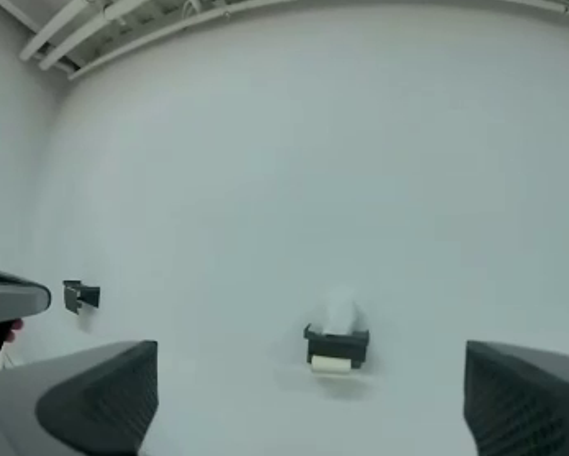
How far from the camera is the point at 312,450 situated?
2.033 feet

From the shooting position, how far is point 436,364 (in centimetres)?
56.5

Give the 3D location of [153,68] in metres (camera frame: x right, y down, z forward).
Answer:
(-0.754, -0.895, 1.179)

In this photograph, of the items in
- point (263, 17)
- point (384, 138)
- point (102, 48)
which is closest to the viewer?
point (384, 138)

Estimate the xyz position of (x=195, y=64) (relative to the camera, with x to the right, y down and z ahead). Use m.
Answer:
(-0.447, -0.798, 1.064)

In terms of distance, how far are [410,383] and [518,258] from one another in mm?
480

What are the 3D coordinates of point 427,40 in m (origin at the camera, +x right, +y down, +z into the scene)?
(0.546, -0.740, 0.735)

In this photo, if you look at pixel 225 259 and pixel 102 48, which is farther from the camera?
pixel 102 48

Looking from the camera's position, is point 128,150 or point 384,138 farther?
point 128,150

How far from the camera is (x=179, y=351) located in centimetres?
81.4

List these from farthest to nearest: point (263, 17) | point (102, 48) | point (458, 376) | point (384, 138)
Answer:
point (102, 48), point (263, 17), point (384, 138), point (458, 376)

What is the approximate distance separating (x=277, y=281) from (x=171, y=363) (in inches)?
20.70

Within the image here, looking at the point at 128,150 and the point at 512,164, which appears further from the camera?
the point at 128,150

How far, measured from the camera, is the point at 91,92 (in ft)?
4.541

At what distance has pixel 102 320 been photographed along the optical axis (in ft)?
3.166

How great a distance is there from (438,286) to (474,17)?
114.1cm

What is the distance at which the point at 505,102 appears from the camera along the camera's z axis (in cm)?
61.2

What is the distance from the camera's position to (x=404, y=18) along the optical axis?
77.9cm

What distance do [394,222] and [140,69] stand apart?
159.7cm

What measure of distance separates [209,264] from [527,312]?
3.322 ft

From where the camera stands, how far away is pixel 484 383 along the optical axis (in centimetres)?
5.8

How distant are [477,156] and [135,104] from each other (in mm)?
1568

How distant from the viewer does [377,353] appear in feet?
2.043
